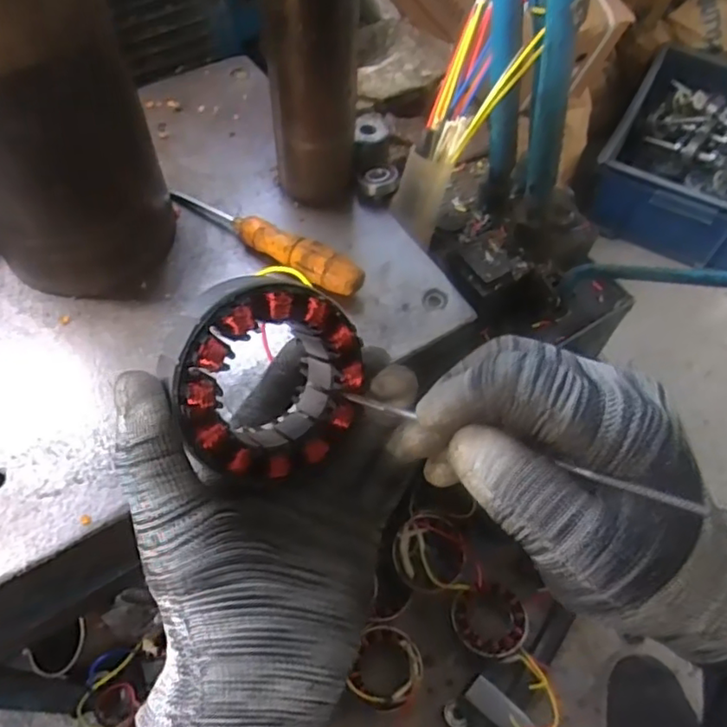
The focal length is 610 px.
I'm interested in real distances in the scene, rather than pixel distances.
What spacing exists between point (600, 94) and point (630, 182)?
0.266 metres

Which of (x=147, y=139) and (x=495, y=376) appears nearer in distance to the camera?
(x=495, y=376)

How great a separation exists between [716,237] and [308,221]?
0.781m

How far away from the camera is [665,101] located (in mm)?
1073

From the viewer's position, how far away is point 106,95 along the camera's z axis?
365 mm

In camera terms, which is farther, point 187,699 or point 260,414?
point 260,414

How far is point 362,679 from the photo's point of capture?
69.5 centimetres

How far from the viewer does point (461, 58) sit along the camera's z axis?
0.537 m

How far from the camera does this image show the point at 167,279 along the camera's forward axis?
0.470 metres

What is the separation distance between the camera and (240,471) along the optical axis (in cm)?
25.4

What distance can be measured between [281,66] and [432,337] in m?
0.216

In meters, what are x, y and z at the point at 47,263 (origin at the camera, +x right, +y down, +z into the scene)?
(-0.218, -0.069, 0.421)

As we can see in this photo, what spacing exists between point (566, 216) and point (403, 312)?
0.274 meters

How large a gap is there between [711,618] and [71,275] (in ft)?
1.386

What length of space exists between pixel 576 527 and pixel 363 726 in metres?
0.623

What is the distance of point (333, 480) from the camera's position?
28.6cm

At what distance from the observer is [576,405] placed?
0.205 m

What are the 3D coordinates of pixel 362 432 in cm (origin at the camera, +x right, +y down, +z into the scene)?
(-0.1, 3.2, 28.3)

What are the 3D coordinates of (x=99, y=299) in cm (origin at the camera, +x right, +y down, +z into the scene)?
(-19.8, -4.8, 45.8)

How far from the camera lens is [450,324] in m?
0.458

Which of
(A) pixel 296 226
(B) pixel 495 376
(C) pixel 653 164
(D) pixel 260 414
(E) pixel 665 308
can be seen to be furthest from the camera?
(C) pixel 653 164

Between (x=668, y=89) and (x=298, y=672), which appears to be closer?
(x=298, y=672)

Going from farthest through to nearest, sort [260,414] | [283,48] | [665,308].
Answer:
[665,308] > [283,48] > [260,414]
